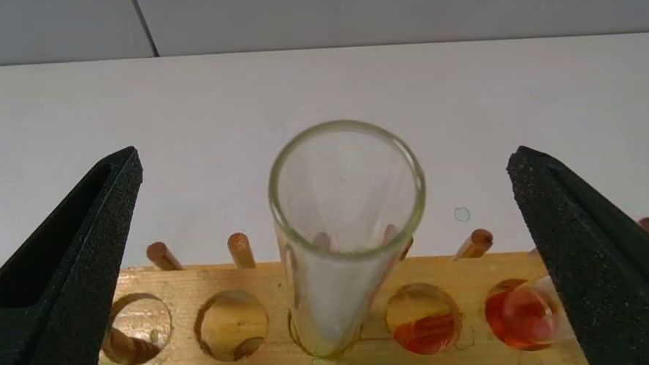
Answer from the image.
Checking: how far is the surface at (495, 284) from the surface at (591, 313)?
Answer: Roughly 6.5 cm
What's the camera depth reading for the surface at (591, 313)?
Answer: Roughly 9.1 cm
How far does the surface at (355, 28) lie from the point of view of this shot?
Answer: Roughly 31.4 cm
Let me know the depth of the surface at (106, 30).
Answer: Roughly 29.7 cm
